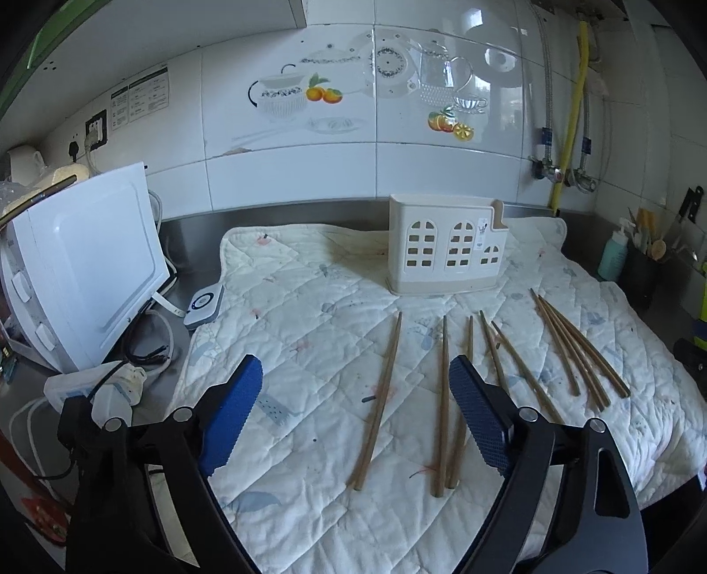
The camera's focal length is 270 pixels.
If you measured from the camera, would the spot at pixel (572, 397) or the spot at pixel (327, 143) be closer?

The spot at pixel (572, 397)

Camera-to-spot at pixel (188, 207) range?

46.9 cm

In terms of depth, which comes first from the camera: the spot at pixel (284, 503) or the spot at pixel (471, 175)?

The spot at pixel (284, 503)

Which is further off, the spot at pixel (372, 511) or the spot at pixel (534, 204)?

The spot at pixel (534, 204)

